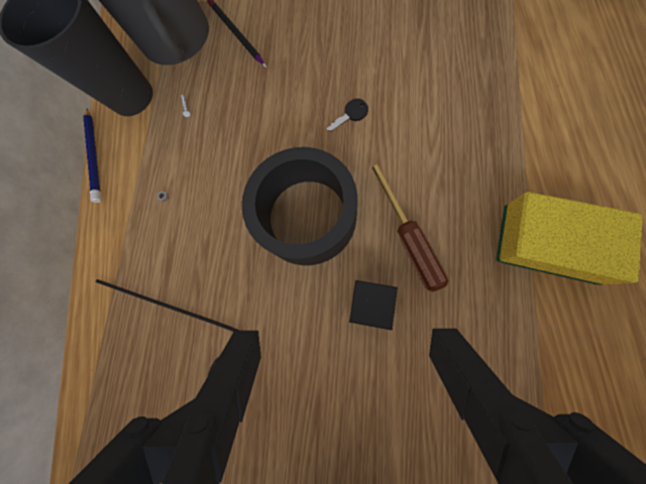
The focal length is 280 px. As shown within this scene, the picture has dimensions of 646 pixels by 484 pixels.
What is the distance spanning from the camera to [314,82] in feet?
1.035

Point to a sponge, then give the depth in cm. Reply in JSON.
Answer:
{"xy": [570, 239], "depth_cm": 22.0}

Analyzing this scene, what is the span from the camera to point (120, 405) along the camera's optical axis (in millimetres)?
264

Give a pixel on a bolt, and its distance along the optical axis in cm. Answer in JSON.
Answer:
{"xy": [186, 112], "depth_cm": 31.6}

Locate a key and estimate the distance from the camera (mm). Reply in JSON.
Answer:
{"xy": [351, 113], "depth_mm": 299}

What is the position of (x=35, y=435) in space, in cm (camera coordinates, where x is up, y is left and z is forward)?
(-32.3, 48.0, 46.8)

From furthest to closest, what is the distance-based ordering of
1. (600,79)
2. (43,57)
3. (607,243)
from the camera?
(600,79)
(43,57)
(607,243)

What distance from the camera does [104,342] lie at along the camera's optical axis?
0.913 ft

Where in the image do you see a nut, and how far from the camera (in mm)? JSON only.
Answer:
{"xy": [160, 196], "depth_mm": 303}

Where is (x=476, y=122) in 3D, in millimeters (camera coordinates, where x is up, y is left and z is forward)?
(122, -157, 286)

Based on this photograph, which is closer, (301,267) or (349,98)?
(301,267)

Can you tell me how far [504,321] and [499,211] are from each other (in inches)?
3.98

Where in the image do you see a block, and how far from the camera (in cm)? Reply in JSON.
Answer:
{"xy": [373, 305], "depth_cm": 22.6}

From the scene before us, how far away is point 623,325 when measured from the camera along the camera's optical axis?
237 mm

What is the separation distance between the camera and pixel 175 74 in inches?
13.28

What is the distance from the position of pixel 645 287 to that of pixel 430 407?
21.2 centimetres

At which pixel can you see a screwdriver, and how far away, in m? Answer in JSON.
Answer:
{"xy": [416, 243], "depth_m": 0.247}

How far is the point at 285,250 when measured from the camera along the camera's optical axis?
0.752ft

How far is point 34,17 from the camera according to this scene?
0.851ft

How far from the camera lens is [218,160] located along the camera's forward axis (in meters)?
0.307

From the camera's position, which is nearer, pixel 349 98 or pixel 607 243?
pixel 607 243

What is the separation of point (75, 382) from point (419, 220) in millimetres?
371

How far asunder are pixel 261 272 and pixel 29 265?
49.3 centimetres
